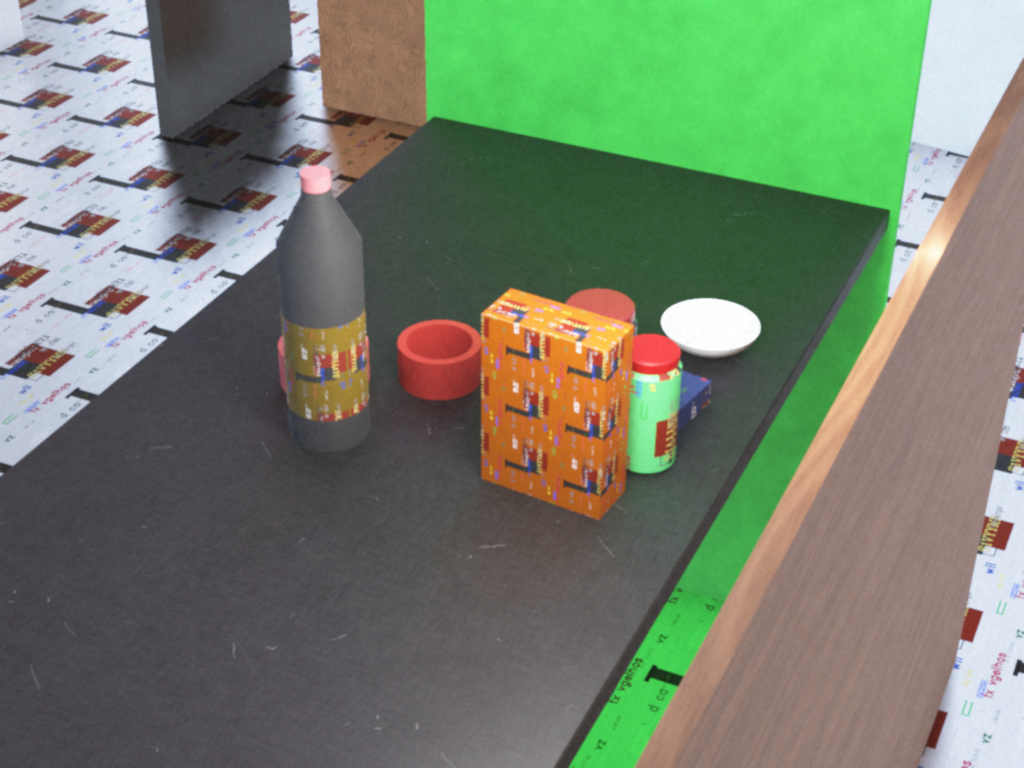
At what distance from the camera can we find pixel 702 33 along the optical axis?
2.32 metres

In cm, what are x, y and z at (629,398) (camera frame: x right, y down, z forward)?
(11.8, 1.5, 172.8)

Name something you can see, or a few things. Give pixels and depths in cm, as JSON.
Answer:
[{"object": "bowl", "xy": [710, 327], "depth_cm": 206.2}, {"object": "box", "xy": [555, 402], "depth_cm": 170.5}]

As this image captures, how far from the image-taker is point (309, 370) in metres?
1.79

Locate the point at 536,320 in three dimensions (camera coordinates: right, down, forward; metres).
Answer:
(0.024, -0.062, 1.687)

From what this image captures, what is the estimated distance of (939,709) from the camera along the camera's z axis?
260.5cm

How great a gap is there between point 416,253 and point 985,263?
2.513ft

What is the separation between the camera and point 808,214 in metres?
2.32

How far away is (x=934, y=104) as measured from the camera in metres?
4.21

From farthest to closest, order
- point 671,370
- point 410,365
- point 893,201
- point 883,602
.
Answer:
point 893,201
point 410,365
point 671,370
point 883,602

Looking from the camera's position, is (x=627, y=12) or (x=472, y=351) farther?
(x=627, y=12)

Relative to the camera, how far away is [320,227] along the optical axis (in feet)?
5.64

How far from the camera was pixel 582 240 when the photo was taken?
225.1 centimetres

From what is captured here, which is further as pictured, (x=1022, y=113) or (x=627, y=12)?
(x=627, y=12)

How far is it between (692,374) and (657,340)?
0.16 m

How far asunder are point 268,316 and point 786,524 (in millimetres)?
1081

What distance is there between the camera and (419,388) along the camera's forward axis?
6.336ft

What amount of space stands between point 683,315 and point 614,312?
0.677 feet
